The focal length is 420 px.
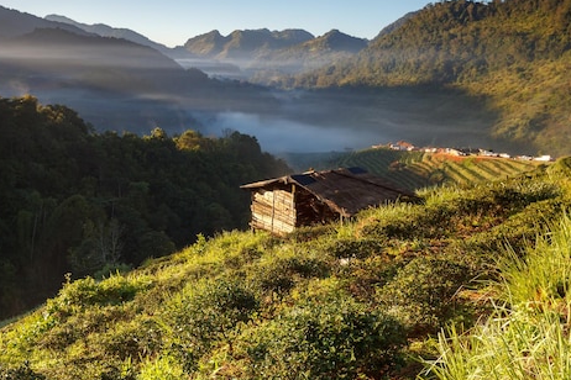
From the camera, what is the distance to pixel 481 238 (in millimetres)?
6989

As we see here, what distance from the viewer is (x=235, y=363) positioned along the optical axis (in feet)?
15.2

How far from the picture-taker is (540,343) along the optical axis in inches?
101

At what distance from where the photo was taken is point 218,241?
17005 millimetres

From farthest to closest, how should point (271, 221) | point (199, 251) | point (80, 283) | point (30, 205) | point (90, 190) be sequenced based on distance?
point (90, 190), point (30, 205), point (271, 221), point (199, 251), point (80, 283)

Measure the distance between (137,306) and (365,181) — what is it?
13.6 meters

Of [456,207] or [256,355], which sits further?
[456,207]

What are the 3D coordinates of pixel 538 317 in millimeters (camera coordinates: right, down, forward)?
(1961, 993, 3383)

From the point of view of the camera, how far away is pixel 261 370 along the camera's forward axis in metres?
3.86

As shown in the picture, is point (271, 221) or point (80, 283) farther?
point (271, 221)

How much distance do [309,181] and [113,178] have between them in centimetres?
3795

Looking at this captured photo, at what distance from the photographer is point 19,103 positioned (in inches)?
1767

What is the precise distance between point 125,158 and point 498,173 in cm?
5175

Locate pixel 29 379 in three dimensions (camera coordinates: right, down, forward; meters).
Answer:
(-3.36, 2.48, 5.47)

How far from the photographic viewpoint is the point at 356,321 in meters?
4.05

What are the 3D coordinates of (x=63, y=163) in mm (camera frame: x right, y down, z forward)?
(-24527, -2932, 45711)

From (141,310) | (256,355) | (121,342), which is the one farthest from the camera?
(141,310)

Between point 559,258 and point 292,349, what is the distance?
2.70m

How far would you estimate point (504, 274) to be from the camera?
15.3 feet

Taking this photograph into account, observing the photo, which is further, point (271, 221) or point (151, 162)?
point (151, 162)

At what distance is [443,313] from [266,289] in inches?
116

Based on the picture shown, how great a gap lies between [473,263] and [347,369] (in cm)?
295

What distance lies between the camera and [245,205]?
191 ft
